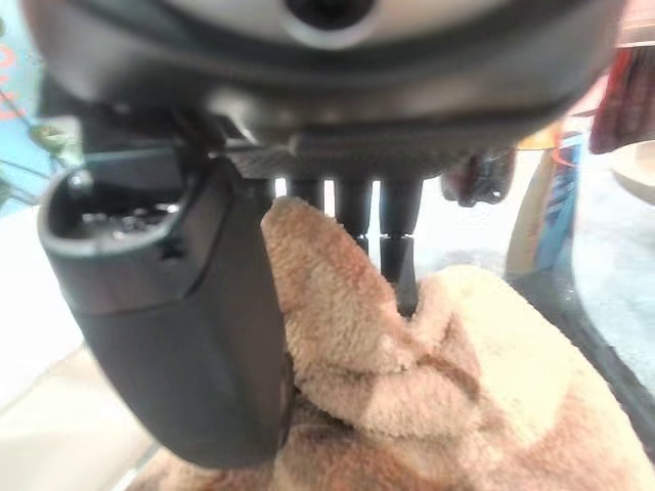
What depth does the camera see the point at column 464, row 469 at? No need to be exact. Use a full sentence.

Seen from the camera, the point at column 464, row 469 lies at a depth of 72 mm.

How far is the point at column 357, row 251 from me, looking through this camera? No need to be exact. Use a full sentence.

The depth of the point at column 357, row 251 is 81 mm.

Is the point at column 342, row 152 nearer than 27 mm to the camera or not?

No.

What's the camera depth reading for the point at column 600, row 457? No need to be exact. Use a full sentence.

From where the picture was taken, the point at column 600, row 457 is about 71 mm away.

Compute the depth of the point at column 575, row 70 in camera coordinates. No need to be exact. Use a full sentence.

Seen from the camera, the point at column 575, row 70 lies at a depth of 45 mm.

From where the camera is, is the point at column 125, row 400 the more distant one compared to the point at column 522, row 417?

No.

